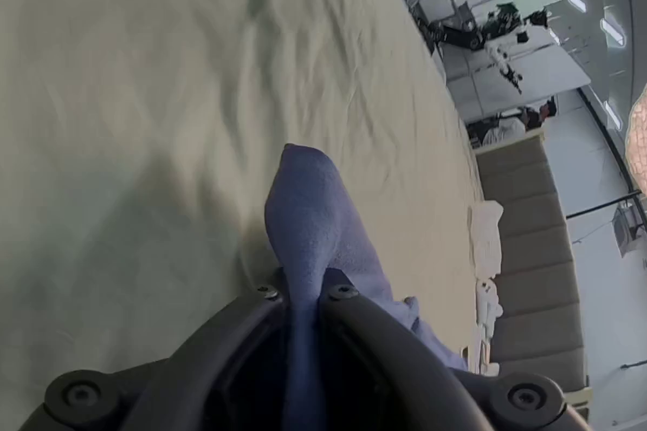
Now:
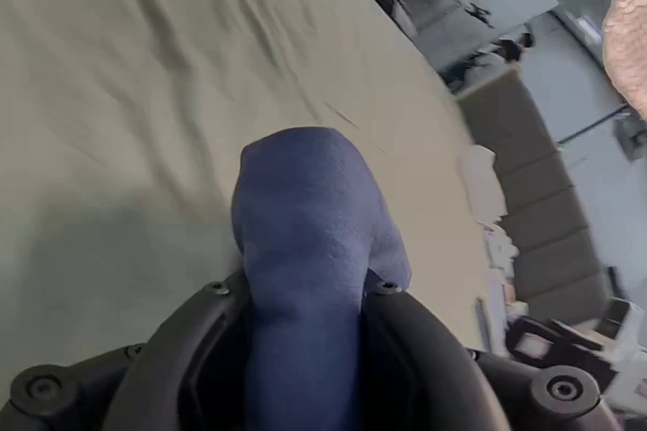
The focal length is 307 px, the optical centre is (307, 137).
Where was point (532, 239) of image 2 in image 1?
[520, 304]
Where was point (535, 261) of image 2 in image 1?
[517, 326]
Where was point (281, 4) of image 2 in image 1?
[354, 12]
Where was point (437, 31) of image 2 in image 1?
[466, 85]
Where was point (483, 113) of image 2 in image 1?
[497, 174]
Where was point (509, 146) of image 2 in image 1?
[516, 210]
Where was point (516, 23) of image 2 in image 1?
[545, 94]
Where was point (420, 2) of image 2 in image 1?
[457, 53]
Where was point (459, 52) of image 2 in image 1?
[485, 111]
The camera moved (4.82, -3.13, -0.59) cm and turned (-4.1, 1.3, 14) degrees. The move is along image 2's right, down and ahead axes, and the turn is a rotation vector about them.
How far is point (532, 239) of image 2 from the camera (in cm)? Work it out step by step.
Match in image 1: (520, 304)
Lens distortion: too large to triangulate
Depth by eye ≈ 88.3 cm
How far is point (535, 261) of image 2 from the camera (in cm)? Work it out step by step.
Match in image 1: (517, 326)
Lens distortion: too large to triangulate
Depth by eye ≈ 83.8 cm
